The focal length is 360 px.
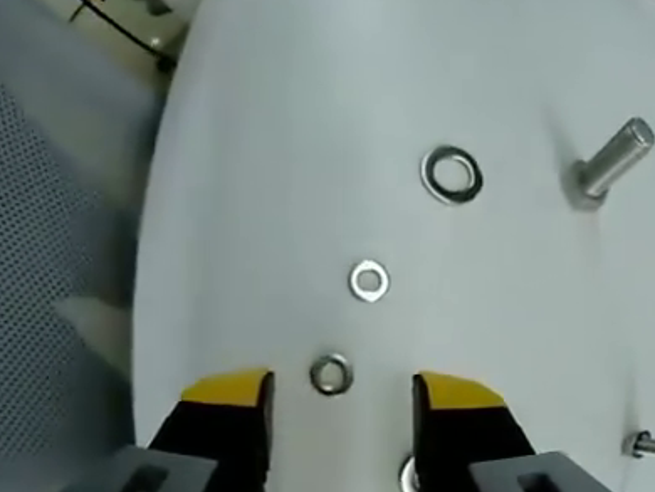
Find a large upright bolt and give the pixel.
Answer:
[612, 160]

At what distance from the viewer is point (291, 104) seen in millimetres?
199

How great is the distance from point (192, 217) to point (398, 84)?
146 mm

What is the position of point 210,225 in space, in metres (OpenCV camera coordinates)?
(-0.060, -0.010, 0.175)

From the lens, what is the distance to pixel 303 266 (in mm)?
167

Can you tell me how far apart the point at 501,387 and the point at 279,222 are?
135 millimetres

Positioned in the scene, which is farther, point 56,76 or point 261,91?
point 261,91

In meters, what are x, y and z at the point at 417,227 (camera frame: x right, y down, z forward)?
(0.044, -0.009, 0.172)

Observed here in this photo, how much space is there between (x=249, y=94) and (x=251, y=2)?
0.112 metres

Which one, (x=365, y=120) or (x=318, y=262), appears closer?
(x=318, y=262)

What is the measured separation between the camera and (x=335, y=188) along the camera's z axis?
18.0 centimetres

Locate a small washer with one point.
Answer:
[331, 376]

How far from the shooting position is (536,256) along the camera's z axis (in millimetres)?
165

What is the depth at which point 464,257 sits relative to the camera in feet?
0.547

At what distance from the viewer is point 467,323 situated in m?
0.156

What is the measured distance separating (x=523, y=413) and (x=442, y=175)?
0.131 meters

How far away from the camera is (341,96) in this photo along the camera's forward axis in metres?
0.200

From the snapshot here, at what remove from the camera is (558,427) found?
0.446ft

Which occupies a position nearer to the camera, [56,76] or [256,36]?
[56,76]
